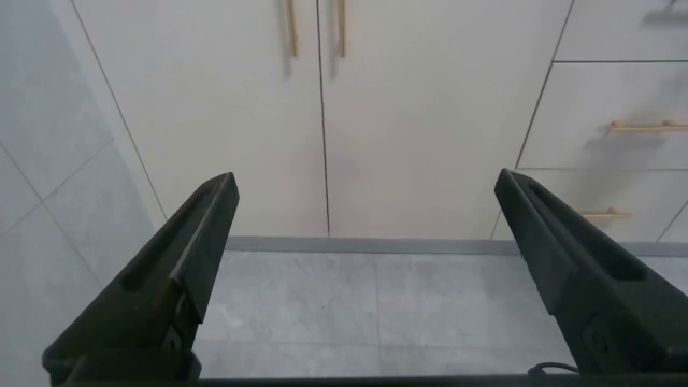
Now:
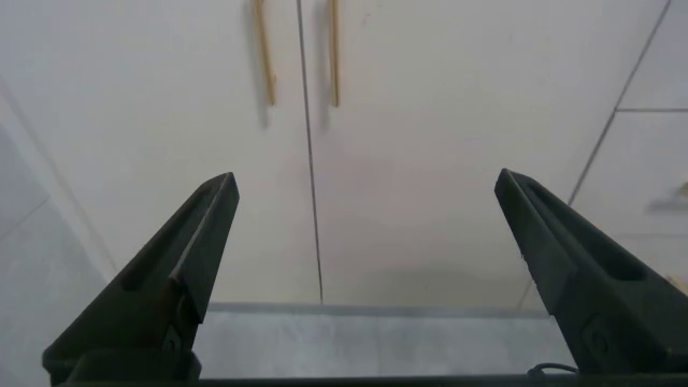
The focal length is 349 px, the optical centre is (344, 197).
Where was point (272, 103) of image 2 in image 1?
[294, 55]
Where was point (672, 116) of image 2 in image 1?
[593, 66]
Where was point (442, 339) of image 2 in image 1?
[429, 270]
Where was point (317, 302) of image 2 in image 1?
[325, 235]
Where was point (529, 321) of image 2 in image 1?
[503, 257]
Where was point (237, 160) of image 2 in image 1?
[266, 102]
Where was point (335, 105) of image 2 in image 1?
[343, 56]
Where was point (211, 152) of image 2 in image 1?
[247, 95]
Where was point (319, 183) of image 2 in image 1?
[328, 122]
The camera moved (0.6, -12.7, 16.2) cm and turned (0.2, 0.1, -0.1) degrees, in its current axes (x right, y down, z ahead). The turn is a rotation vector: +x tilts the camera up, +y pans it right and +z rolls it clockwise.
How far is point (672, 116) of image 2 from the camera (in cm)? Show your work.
Same point in image 1: (593, 66)
Lens distortion: small
With the camera's turn undone = (593, 66) rotated by (-0.2, -0.1, 0.1) degrees = (592, 68)
Shift in x = 592 - 672 = -80 px
Pixels from centre = 592 - 344 = 248 px
Depth = (focal length · move right - pixels from centre · move ahead) / shift = (349 · 0.6 - 248 · 16.2) / (-80) = (209.4 - 4017.6) / (-80) = -3808.2 / (-80) = 47.6 cm
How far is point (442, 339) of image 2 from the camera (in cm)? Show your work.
Same point in image 1: (429, 270)
Lens distortion: small
With the camera's turn undone = (429, 270) rotated by (-0.2, -0.1, 0.1) degrees = (428, 271)
Shift in y = 271 - 339 = -68 px
Pixels from centre = 271 - 197 = 74 px
Depth = (focal length · move down - pixels from centre · move ahead) / shift = (349 · (-12.7) - 74 · 16.2) / (-68) = (-4432.3 - 1198.8) / (-68) = -5631.1 / (-68) = 82.8 cm
